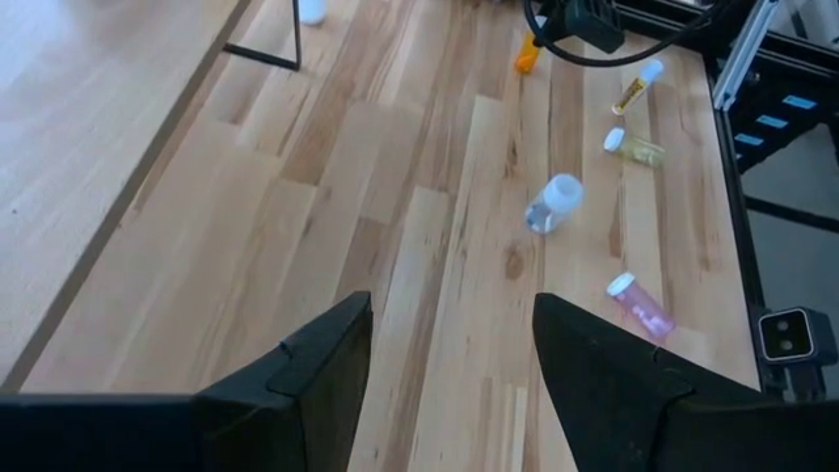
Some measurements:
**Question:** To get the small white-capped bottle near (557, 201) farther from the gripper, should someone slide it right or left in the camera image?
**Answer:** Right.

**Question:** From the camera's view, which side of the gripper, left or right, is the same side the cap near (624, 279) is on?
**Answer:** Right.

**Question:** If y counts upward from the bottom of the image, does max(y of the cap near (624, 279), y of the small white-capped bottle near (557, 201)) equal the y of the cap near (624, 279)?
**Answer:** No.

